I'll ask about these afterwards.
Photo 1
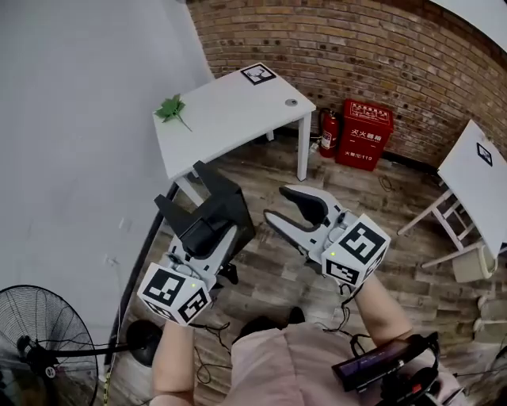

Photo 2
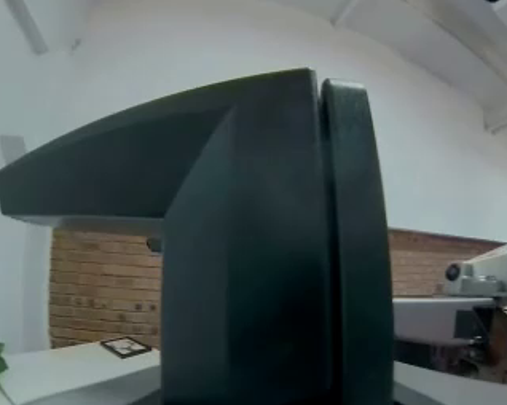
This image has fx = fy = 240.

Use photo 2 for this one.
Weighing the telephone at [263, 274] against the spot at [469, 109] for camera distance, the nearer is the telephone at [263, 274].
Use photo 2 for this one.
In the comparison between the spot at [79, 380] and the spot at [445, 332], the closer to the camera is the spot at [445, 332].
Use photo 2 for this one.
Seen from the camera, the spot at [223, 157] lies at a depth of 7.2 centimeters.
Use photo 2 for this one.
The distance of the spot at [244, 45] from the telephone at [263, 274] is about 176.8 centimeters.
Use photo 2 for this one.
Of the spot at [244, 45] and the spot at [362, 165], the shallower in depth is the spot at [362, 165].
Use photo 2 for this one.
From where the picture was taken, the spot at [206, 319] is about 6.0 centimeters away.
